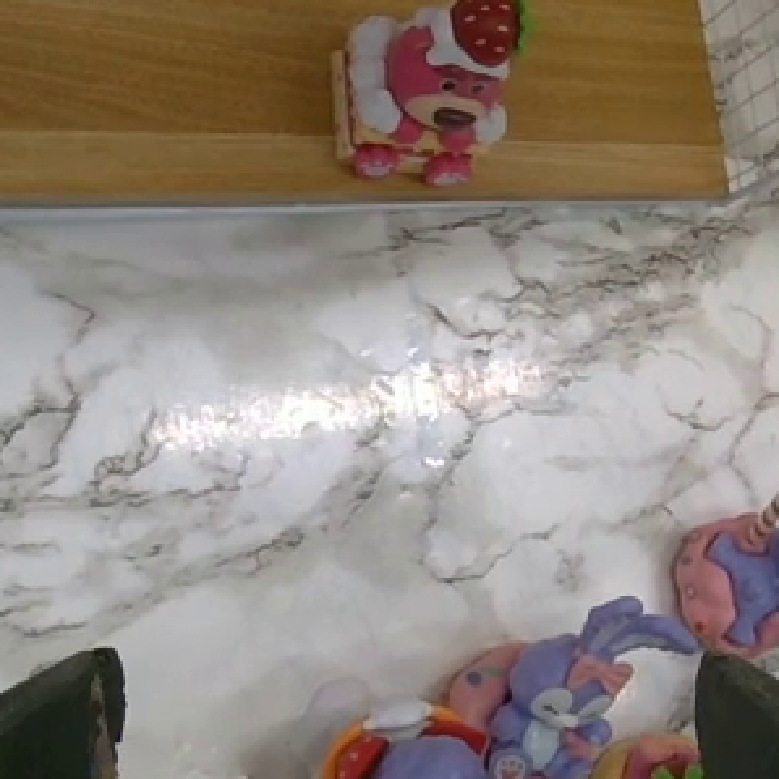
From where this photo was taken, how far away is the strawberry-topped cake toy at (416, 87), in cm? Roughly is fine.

31

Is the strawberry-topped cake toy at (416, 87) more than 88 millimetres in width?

No.

